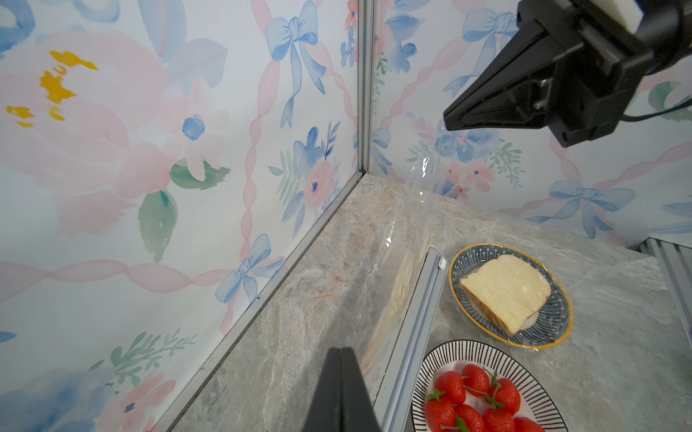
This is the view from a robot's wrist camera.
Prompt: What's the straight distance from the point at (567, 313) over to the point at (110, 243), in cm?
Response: That's roughly 69.2 cm.

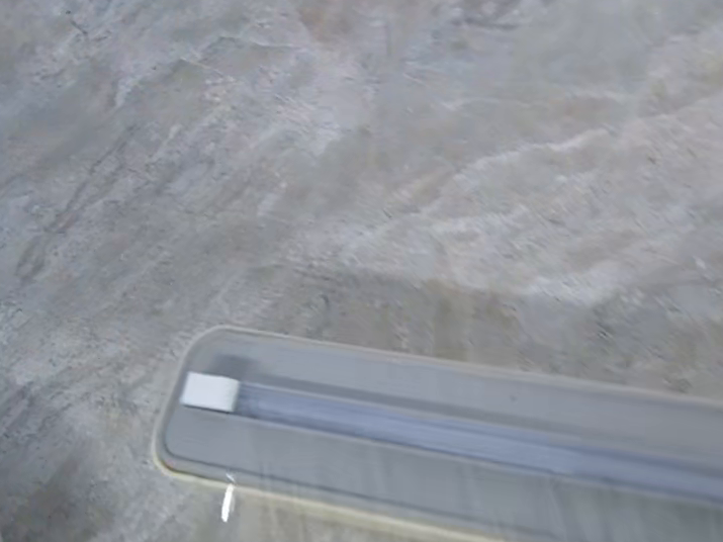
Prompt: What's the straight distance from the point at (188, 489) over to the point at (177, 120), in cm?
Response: That's roughly 20.3 cm.

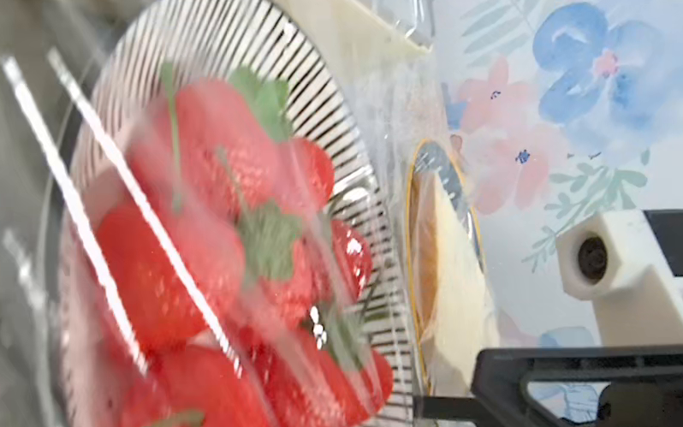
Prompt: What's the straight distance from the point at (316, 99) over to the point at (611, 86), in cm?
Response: That's roughly 48.7 cm.

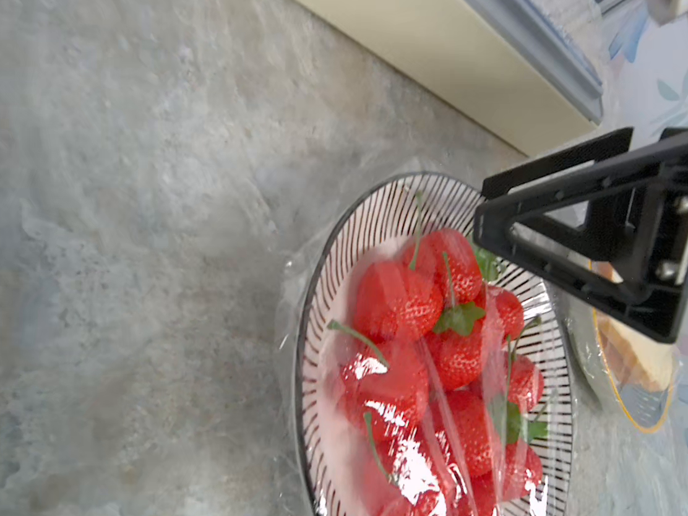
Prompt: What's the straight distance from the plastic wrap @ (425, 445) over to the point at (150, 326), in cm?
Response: That's roughly 11.3 cm.

